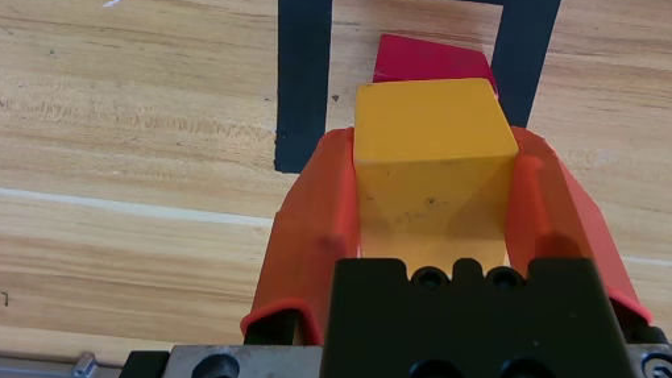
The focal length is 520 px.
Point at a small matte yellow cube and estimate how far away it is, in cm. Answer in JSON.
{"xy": [436, 149], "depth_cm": 12.8}
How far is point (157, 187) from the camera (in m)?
0.23
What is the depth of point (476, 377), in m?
0.07
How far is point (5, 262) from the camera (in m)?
0.25
